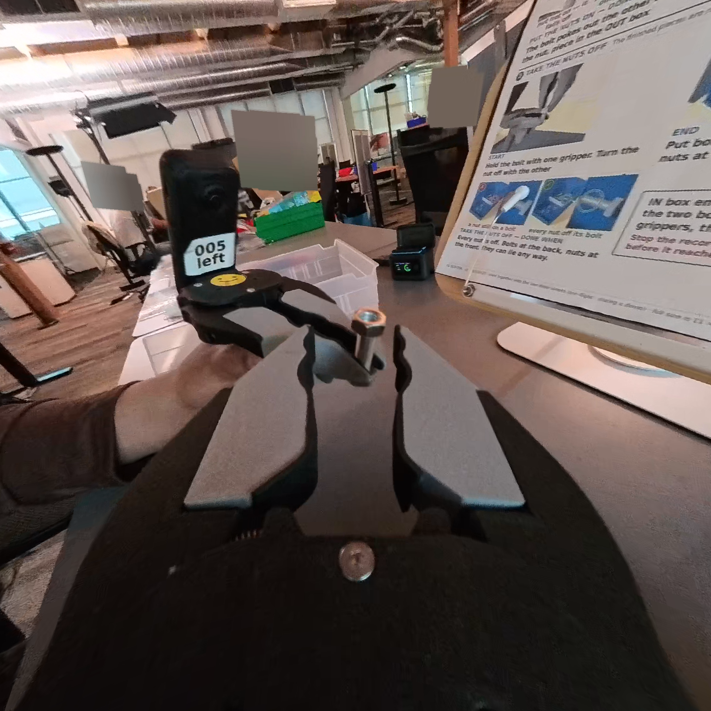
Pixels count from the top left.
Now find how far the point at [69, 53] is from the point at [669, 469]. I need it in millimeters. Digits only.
6577
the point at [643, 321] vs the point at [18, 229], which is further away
point at [18, 229]
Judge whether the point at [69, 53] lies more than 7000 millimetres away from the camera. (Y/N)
N
